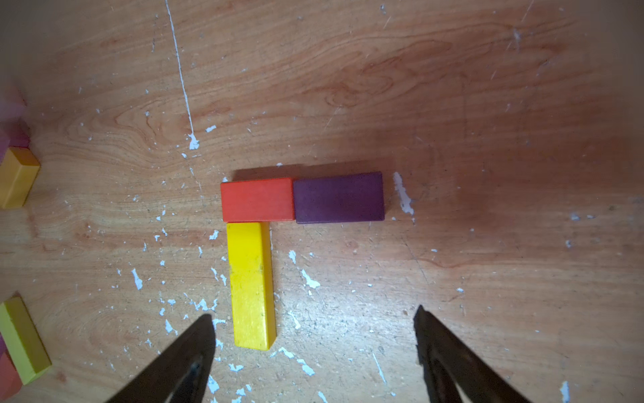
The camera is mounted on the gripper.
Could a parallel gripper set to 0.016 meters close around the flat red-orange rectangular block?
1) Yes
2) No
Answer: 2) No
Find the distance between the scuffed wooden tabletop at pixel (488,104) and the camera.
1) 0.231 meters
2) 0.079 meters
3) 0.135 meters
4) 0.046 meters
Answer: 3) 0.135 meters
